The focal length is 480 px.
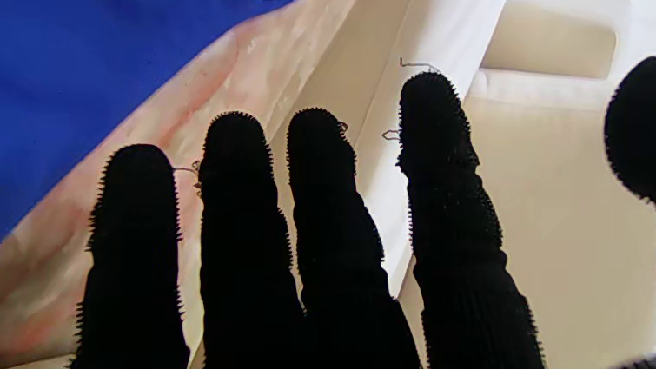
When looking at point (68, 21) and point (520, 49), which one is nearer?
point (68, 21)

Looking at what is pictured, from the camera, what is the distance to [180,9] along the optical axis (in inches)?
9.28

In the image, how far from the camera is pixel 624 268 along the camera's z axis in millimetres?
382

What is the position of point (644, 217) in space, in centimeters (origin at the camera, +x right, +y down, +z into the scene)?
(27.0, 2.8, 39.7)

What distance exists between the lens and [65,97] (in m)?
0.199

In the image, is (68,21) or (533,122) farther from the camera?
(533,122)

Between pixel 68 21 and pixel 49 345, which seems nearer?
pixel 68 21

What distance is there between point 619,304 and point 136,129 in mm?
373

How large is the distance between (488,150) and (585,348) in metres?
0.175

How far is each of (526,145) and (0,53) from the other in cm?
39.7

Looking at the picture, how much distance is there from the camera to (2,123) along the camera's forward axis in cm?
17.7

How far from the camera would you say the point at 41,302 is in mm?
260

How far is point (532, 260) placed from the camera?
0.388 meters

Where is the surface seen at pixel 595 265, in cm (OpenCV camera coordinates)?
(21.8, 6.5, 38.4)

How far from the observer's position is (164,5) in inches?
8.82

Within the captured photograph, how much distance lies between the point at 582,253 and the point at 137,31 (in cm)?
36.5

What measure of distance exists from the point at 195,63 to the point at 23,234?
0.127 m

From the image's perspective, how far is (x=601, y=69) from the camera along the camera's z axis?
465mm

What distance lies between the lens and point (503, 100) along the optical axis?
446 millimetres

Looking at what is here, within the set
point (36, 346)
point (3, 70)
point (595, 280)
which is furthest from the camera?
point (595, 280)

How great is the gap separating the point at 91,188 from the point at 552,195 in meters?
0.354

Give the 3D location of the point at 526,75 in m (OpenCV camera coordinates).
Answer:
(0.197, -0.109, 0.455)

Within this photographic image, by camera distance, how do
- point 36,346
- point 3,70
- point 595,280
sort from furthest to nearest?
point 595,280 → point 36,346 → point 3,70
